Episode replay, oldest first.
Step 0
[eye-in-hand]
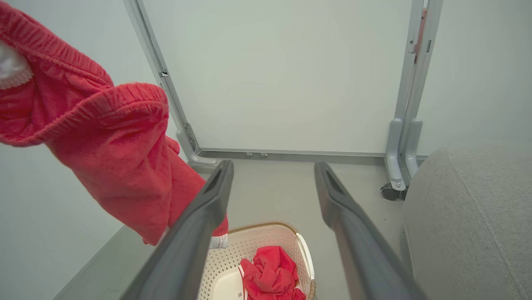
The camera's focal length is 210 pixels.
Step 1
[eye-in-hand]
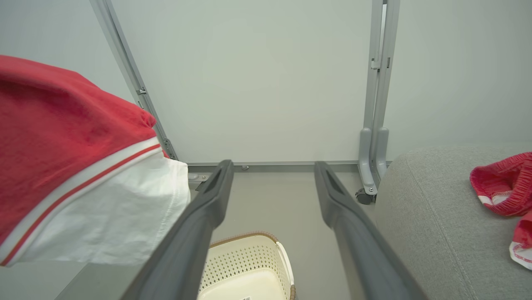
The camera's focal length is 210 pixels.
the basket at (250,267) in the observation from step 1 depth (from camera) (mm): 604
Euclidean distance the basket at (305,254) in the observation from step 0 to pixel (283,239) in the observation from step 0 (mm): 124
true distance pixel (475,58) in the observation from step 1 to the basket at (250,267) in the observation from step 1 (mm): 971
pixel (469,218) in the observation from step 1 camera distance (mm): 296
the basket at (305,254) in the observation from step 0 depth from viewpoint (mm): 450
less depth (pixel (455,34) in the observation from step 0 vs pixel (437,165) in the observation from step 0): pixel (437,165) in the observation from step 0
